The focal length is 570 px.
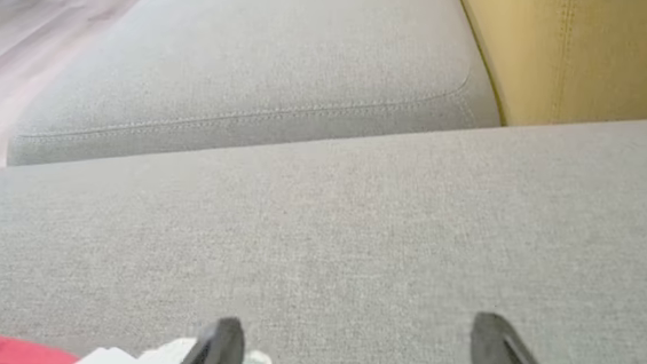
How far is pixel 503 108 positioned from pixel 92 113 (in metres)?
0.454

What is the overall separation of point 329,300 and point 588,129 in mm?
262

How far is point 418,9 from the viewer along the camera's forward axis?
2.533 feet

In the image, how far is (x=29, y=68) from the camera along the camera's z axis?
6.839ft

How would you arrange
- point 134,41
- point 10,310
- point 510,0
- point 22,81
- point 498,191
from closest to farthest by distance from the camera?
point 10,310
point 498,191
point 510,0
point 134,41
point 22,81

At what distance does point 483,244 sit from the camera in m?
0.291

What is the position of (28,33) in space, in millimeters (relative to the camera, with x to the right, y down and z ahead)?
(-1220, -601, 2517)

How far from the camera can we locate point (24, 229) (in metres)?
0.372

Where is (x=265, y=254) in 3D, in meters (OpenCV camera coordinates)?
(-0.032, 0.040, 0.306)

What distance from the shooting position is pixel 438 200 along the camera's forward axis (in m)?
0.335

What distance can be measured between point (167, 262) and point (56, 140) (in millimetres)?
398

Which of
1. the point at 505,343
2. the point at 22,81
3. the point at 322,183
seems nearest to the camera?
the point at 505,343

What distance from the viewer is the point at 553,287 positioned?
0.258 m

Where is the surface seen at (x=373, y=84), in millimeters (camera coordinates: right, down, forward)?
(53, -99, 610)

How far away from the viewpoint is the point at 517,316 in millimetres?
244

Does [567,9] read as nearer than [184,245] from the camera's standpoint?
No

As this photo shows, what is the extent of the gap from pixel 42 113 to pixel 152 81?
129mm

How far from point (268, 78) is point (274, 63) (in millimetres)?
27

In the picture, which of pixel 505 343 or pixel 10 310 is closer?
pixel 505 343

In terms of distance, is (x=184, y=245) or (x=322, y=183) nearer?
(x=184, y=245)

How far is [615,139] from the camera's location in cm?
39.2

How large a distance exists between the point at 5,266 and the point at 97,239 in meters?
0.055

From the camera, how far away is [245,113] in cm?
61.1
